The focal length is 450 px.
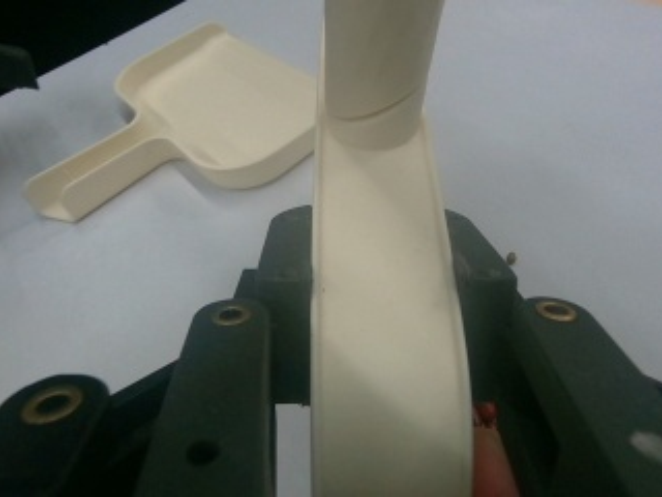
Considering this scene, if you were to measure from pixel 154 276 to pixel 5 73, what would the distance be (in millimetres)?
174

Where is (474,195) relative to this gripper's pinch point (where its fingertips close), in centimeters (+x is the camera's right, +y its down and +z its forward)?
(5.9, -3.2, 10.2)

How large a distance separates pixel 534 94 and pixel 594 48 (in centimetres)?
5.5

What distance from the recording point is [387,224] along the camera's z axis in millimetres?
88

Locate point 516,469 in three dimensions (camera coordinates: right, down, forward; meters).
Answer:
(0.028, 0.033, 0.067)

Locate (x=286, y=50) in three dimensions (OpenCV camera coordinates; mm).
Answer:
(-33, -146, 332)

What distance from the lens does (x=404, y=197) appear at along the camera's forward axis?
9.2 cm

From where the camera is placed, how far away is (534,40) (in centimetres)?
28.0

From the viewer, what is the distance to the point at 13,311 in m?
0.23

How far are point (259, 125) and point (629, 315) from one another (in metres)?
0.22

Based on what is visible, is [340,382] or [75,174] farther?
[75,174]

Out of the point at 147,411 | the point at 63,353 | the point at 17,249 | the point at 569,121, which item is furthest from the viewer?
the point at 17,249

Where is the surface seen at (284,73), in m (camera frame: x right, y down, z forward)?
(-0.032, -0.121, 0.312)

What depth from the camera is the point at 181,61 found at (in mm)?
347

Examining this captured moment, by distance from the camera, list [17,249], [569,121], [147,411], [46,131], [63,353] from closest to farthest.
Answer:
[147,411]
[63,353]
[569,121]
[17,249]
[46,131]

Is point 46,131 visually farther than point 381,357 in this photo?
Yes

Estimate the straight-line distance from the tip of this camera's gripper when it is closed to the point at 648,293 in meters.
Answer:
0.12

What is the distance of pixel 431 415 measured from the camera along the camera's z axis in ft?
0.22

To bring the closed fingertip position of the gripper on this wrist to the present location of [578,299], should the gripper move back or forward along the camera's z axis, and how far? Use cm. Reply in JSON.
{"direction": "forward", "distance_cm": 6.1}

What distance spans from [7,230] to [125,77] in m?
0.13

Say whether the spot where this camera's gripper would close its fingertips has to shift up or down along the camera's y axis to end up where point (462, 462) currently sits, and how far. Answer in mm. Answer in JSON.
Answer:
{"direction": "down", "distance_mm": 25}

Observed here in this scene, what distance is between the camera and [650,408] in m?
0.05

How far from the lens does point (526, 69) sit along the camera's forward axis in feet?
0.87

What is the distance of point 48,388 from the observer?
0.200 ft

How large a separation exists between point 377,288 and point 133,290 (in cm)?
17.7

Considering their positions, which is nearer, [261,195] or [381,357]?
[381,357]

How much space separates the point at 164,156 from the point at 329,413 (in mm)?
240
